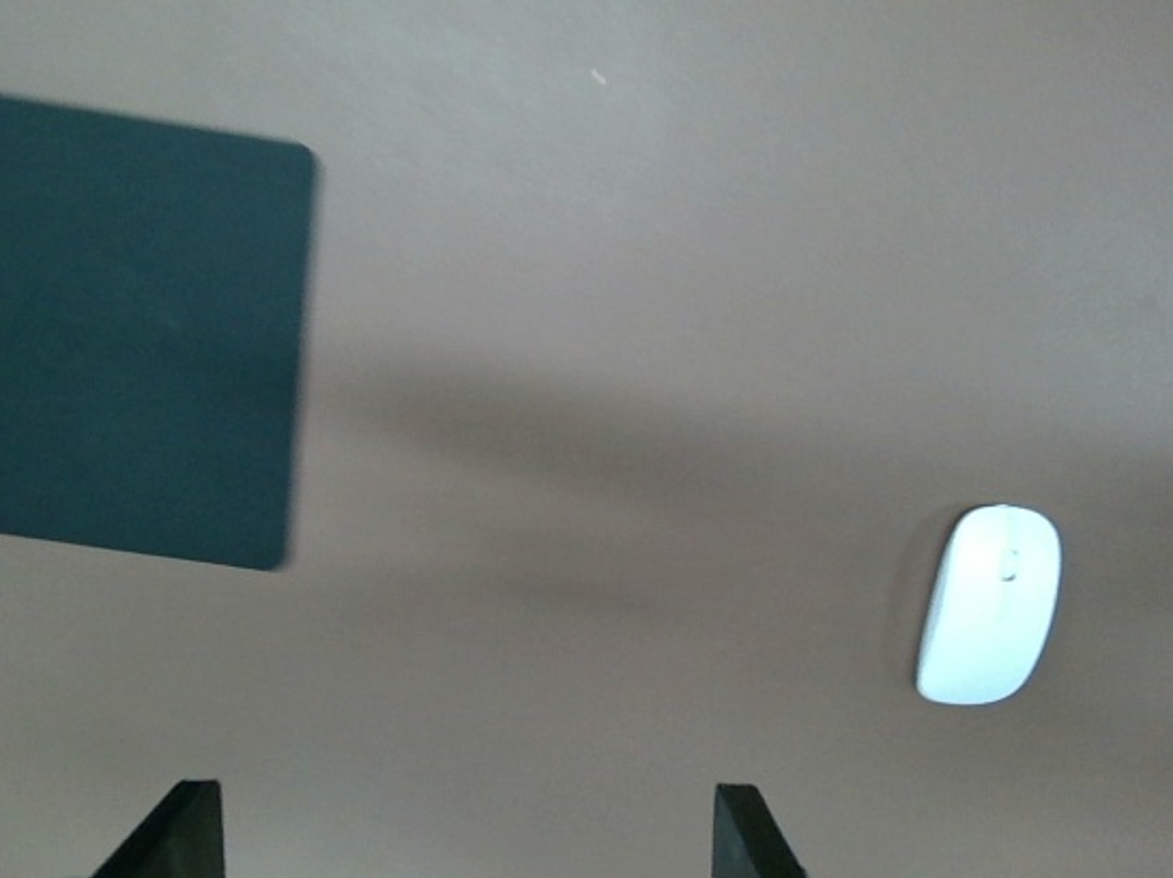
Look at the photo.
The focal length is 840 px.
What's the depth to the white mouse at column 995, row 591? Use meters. 0.414m
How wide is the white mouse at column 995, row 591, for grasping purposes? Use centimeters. 6.4cm
